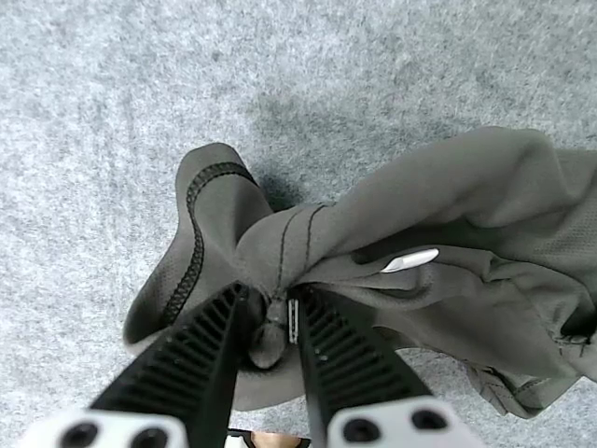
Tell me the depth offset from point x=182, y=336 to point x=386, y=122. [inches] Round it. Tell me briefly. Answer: The distance from the camera to point x=386, y=122 exceeds that to point x=182, y=336 by 4 inches.
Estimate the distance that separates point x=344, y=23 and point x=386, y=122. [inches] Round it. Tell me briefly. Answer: The distance separating point x=344, y=23 and point x=386, y=122 is roughly 2 inches.
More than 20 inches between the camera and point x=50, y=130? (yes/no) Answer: No
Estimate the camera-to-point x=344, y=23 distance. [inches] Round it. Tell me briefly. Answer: From the lens, point x=344, y=23 is about 7 inches away.
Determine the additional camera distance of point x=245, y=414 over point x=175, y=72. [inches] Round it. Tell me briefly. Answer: Relative to the camera, point x=245, y=414 is deeper than point x=175, y=72 by 3 inches.
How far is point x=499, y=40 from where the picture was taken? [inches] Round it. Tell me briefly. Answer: Point x=499, y=40 lies at roughly 7 inches from the camera.
